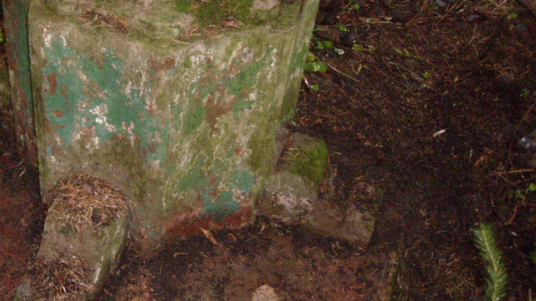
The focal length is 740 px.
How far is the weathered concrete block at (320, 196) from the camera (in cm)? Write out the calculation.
Edge pixels: (271, 173), (378, 208)
True size ≈ 25.4 cm
Size in the image = sqrt((378 - 271)^2 + (208 - 173)^2) = 113 px
Depth = focal length * true size / size in the image = 740 * 25.4 / 113 = 166.3 cm
